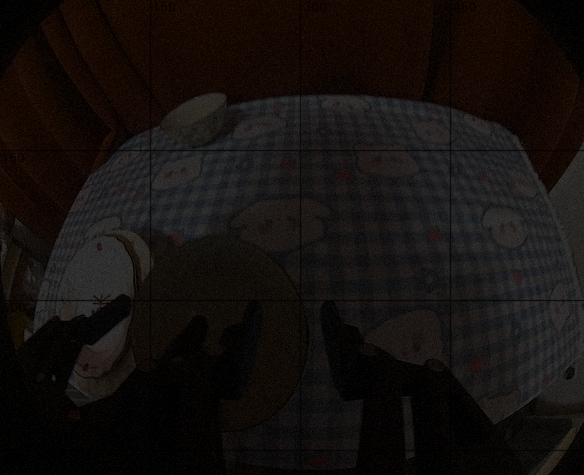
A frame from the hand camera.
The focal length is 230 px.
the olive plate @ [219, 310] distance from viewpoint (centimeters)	13.3
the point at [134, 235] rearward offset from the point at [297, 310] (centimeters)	10.5
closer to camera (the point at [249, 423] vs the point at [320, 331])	point at [249, 423]
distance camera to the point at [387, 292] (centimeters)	20.7
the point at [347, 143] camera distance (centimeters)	31.4
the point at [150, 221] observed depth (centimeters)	28.5
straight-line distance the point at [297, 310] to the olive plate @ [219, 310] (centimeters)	5.1
